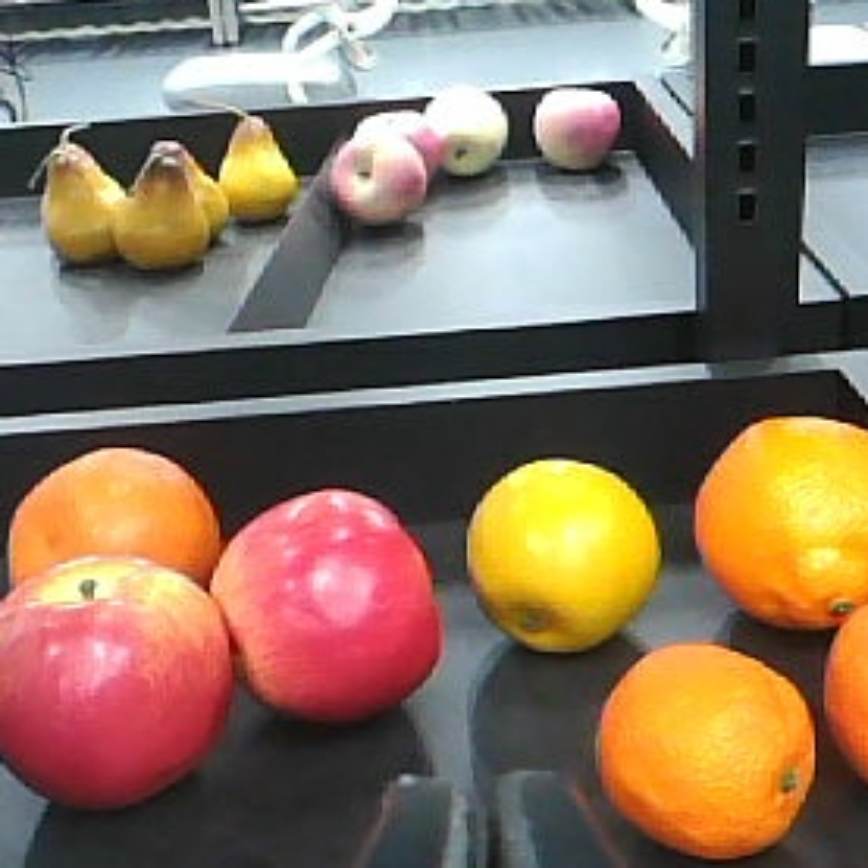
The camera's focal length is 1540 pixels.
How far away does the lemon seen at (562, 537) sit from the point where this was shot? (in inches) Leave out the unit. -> 25.8
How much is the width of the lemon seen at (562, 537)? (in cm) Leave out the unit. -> 8.4
